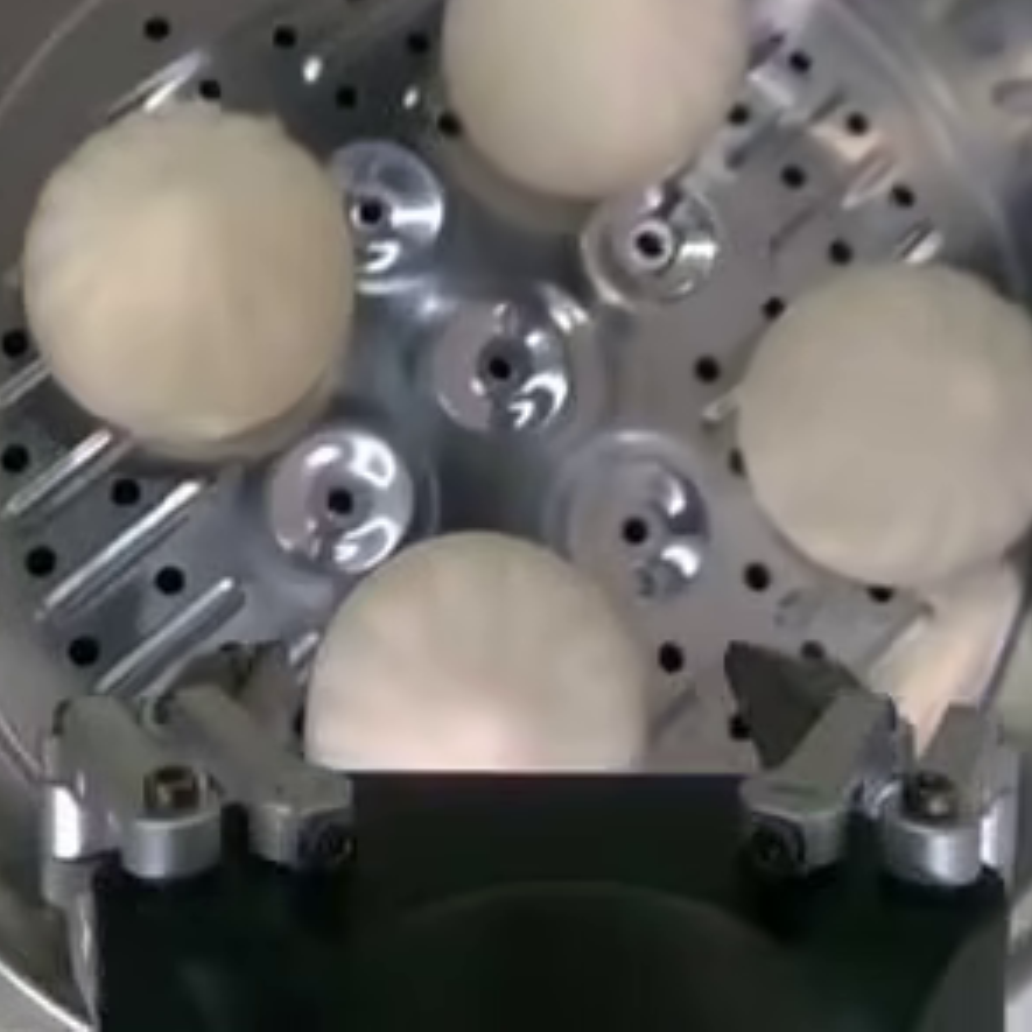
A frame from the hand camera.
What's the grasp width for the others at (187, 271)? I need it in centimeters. 7.3 cm
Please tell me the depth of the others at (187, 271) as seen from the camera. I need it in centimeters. 24.5 cm
